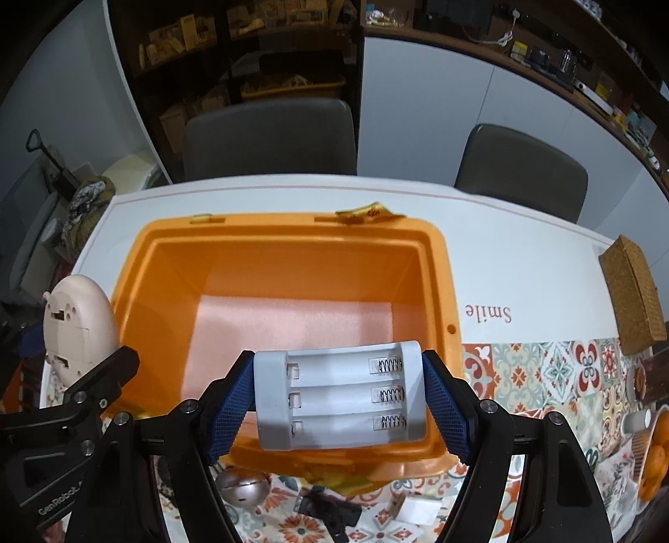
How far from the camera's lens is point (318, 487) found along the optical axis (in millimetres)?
225

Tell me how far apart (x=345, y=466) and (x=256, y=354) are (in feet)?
0.276

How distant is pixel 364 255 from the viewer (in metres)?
0.229

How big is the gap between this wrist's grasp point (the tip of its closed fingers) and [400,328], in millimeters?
148

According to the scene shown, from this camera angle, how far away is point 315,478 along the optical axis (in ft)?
0.379

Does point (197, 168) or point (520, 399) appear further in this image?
point (197, 168)

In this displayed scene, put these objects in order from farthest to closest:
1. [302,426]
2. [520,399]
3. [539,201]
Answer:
[539,201], [520,399], [302,426]

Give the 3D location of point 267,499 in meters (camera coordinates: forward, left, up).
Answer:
(0.214, 0.081, -0.244)

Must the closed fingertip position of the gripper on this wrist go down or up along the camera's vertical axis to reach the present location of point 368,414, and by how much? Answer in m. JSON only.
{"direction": "down", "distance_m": 0.019}

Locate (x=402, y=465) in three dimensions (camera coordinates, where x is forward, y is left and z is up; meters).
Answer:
(0.122, -0.038, -0.105)

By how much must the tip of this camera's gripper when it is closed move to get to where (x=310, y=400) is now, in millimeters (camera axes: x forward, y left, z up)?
(-24, 13, -13)

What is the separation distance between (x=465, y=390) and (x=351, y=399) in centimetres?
4.9

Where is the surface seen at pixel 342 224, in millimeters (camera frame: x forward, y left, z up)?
(205, -3, 52)

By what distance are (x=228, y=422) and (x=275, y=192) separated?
421 mm

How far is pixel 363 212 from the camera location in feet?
0.612

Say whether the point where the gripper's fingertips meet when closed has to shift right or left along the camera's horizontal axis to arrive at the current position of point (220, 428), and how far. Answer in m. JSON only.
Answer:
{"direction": "left", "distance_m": 0.039}

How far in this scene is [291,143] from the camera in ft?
1.485

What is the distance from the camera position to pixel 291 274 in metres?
0.263

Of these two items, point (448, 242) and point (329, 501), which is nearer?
point (329, 501)

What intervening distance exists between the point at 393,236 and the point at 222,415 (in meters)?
0.183

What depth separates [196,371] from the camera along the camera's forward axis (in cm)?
27.4

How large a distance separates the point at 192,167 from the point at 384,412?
23.55 inches

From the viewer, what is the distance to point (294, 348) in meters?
0.292

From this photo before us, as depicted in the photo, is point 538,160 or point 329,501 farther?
point 538,160

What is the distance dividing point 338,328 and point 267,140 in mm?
400

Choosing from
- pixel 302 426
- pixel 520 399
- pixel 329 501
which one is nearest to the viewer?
pixel 302 426

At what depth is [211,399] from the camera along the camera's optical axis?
0.244ft
